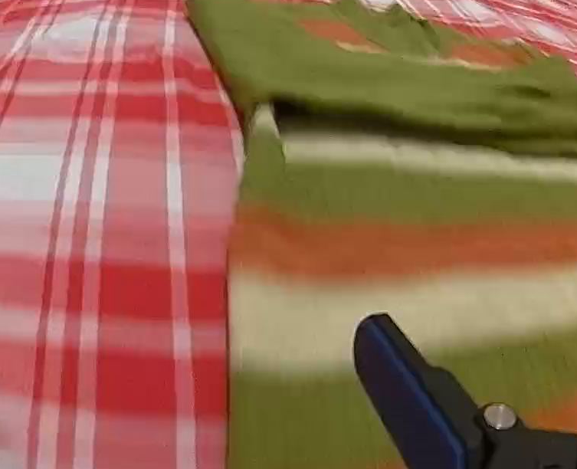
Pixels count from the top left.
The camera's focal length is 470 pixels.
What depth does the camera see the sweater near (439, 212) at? The sweater near (439, 212) sits about 259 mm away.
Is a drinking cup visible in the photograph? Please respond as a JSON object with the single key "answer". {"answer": "no"}
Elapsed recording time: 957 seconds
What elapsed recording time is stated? The stated elapsed recording time is 957 seconds.
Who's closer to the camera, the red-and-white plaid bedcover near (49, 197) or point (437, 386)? Point (437, 386) is nearer.
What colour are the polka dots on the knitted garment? The knitted garment has stripes rather than polka dots.
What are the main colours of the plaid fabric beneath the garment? Red and white
